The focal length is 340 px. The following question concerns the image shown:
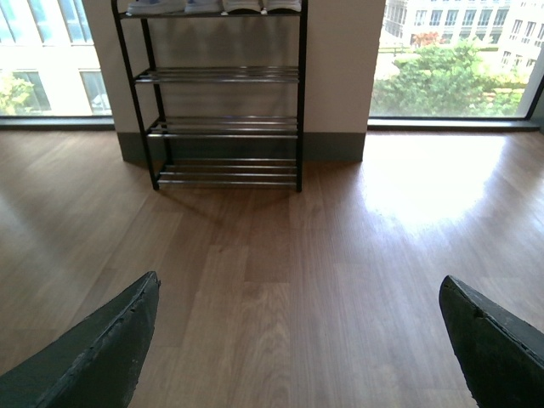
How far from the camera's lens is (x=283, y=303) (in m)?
0.75

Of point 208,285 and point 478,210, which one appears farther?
point 478,210

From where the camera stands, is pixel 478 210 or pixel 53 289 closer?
pixel 53 289

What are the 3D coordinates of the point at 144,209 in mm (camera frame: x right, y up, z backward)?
(-392, -4, -1040)

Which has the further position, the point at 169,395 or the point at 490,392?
the point at 169,395

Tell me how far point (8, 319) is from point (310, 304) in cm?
64.9

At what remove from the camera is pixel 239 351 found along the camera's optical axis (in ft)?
2.15

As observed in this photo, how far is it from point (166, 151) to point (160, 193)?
196mm

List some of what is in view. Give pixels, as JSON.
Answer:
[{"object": "shoe rack", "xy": [225, 127]}]

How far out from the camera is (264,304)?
2.444 feet

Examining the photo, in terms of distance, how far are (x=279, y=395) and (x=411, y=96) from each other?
1.30m

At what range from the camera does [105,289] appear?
77.6cm

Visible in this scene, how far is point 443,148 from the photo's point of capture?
1384mm

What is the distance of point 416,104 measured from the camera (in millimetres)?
1446

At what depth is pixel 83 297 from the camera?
75.5cm

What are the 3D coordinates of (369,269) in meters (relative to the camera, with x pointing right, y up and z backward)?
(0.239, -0.150, -0.832)

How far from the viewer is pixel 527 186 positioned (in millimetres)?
1141

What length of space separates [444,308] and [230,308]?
68.3cm
